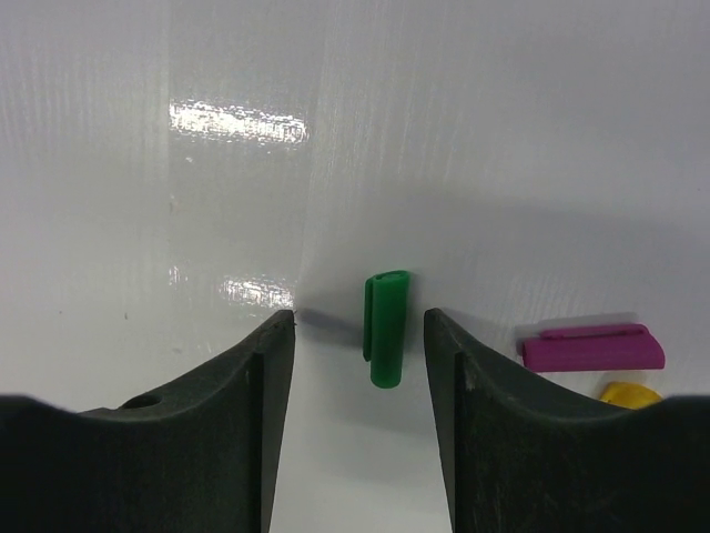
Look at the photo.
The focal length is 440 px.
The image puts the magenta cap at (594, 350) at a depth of 136 mm.
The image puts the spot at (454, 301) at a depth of 144 mm.
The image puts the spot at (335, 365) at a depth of 159 mm.
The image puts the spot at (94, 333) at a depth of 167 mm.
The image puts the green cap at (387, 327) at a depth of 144 mm.
